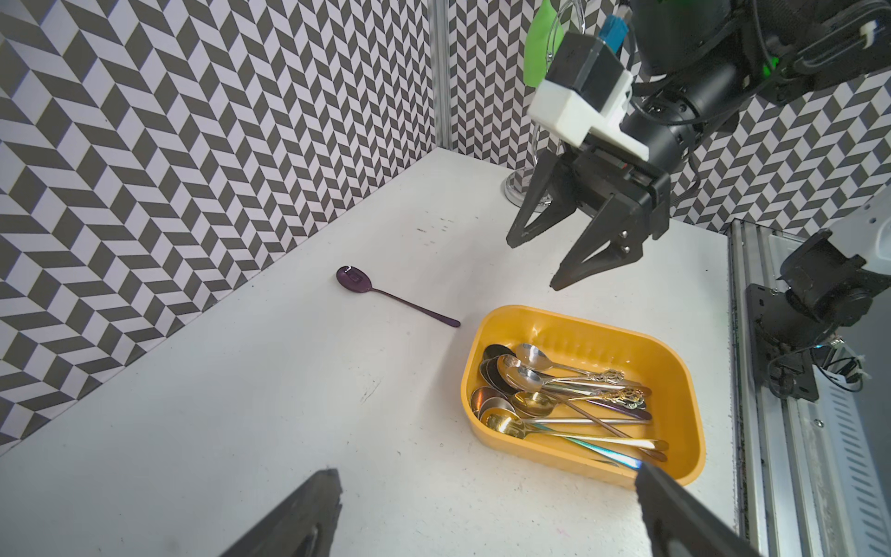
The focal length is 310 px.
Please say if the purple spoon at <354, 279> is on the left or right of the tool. Left.
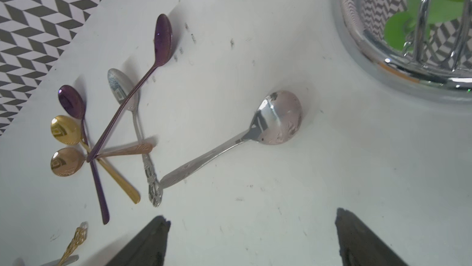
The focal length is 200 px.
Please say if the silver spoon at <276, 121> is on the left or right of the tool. Right.
